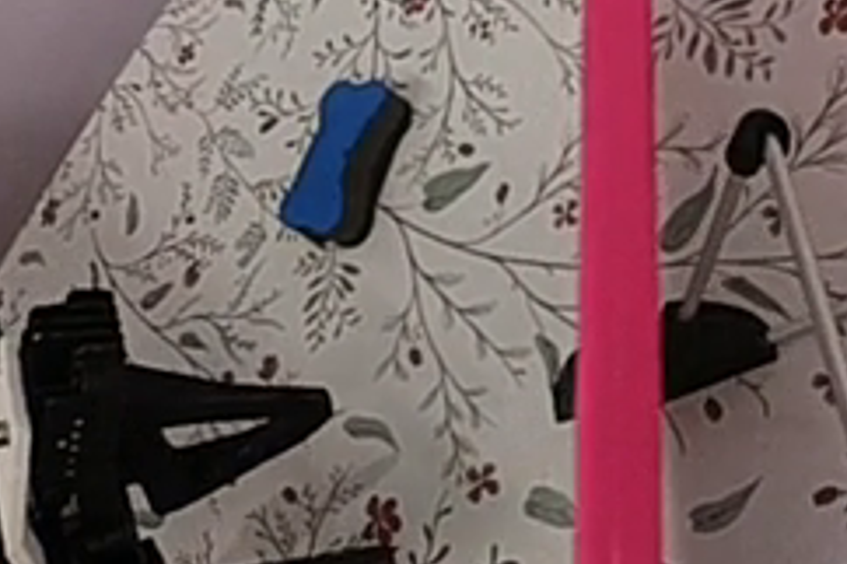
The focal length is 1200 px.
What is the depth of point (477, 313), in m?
0.447
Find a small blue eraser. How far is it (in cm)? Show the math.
Location: (365, 117)
Edges: (319, 238), (374, 83)
Span in the image = sqrt((374 - 319)^2 + (238 - 83)^2) = 164 px
Physical span ≈ 7.0 cm
Distance = focal length * physical span / span in the image = 1200 * 7.0 / 164 = 51.2 cm
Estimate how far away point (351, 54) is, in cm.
54.2
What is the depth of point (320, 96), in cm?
54.2
